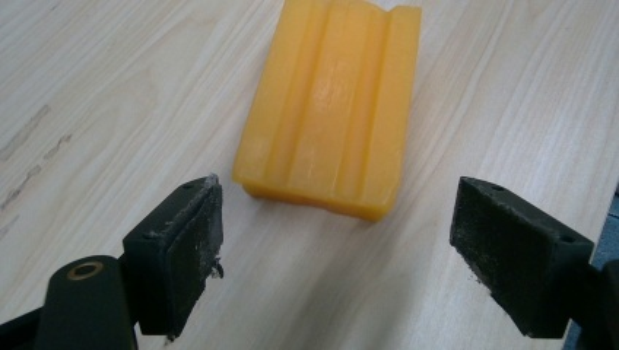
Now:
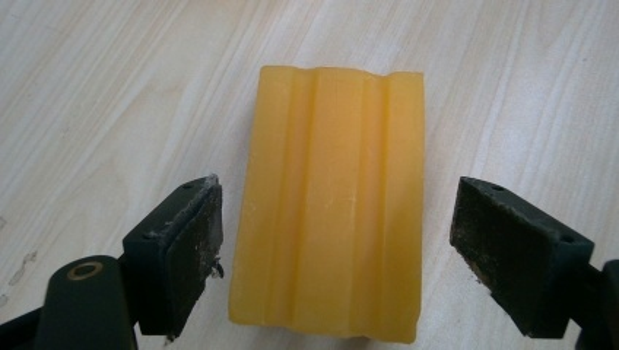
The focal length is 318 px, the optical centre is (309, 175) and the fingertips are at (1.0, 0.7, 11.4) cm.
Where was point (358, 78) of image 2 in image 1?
[366, 8]
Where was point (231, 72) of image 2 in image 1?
[260, 12]
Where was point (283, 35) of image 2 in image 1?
out of view
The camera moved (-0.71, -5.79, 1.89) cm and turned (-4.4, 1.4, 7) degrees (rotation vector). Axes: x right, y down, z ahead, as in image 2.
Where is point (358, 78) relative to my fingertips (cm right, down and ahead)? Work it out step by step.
Same point in image 1: (366, 8)
Lens distortion: small
Corrected for the turn = (366, 8) rotated by (4.4, -1.4, -7) degrees = (337, -29)
Shift in y = -29 - 78 = -107 px
Pixels from centre = -29 - 175 = -204 px
Depth = (focal length * move down - pixels from centre * move ahead) / shift = (318 * (-5.79) - (-204) * 1.89) / (-107) = (-1841.22 - (-385.56)) / (-107) = -1455.66 / (-107) = 13.6 cm
Right of the camera = (x - centre x) * depth / focal length = (358 - 309) * 13.6 / 318 = 2.1 cm
Down from the camera = (y - centre y) * depth / focal length = (78 - 175) * 13.6 / 318 = -4.1 cm
Offset = (right, down, depth) - fingertips = (2.1, -4.1, 13.6) - (1.0, 0.7, 11.4) = (1.1, -4.8, 2.2) cm
Between the fingers? no
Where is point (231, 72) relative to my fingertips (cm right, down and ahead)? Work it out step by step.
Same point in image 1: (260, 12)
Lens distortion: small
Corrected for the turn = (260, 12) rotated by (4.4, -1.4, -7) degrees = (228, -13)
Shift in y = -13 - 72 = -85 px
Pixels from centre = -13 - 175 = -188 px
Depth = (focal length * move down - pixels from centre * move ahead) / shift = (318 * (-5.79) - (-188) * 1.89) / (-85) = (-1841.22 - (-355.32)) / (-85) = -1485.9 / (-85) = 17.5 cm
Right of the camera = (x - centre x) * depth / focal length = (231 - 309) * 17.5 / 318 = -4.3 cm
Down from the camera = (y - centre y) * depth / focal length = (72 - 175) * 17.5 / 318 = -5.7 cm
Offset = (right, down, depth) - fingertips = (-4.3, -5.7, 17.5) - (1.0, 0.7, 11.4) = (-5.3, -6.4, 6.1) cm
Between the fingers? no
